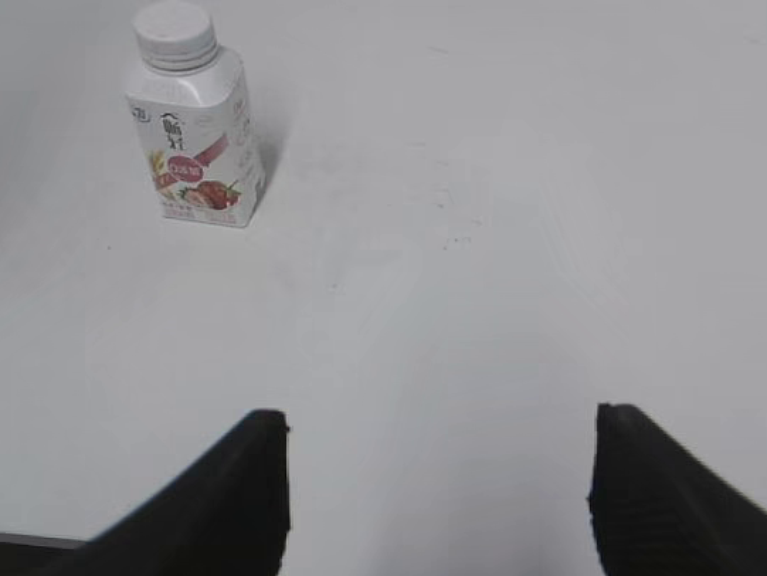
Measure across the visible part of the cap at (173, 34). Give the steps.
Physical size ≈ 4.0 cm
Edge pixels: (137, 44), (213, 25)
Apparent size = √((213 − 137)² + (44 − 25)²) = 78 px
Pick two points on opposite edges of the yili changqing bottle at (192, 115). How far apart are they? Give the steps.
Physical size ≈ 6.3 cm
Edge pixels: (134, 127), (248, 105)
Apparent size = √((248 − 134)² + (127 − 105)²) = 116 px
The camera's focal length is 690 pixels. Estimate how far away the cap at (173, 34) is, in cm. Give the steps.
Depth = focal length × physical size / apparent size = 690 × 4.0 / 78 = 35.4 cm
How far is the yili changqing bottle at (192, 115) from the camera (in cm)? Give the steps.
Depth = focal length × physical size / apparent size = 690 × 6.3 / 116 = 37.5 cm
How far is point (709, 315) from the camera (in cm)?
44.4
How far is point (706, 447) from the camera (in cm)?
39.0
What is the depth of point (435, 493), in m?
0.363
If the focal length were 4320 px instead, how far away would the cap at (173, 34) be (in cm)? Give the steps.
Depth = focal length × physical size / apparent size = 4320 × 4.0 / 78 = 221.5 cm
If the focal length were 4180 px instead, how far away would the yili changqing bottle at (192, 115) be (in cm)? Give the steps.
Depth = focal length × physical size / apparent size = 4180 × 6.3 / 116 = 227.0 cm
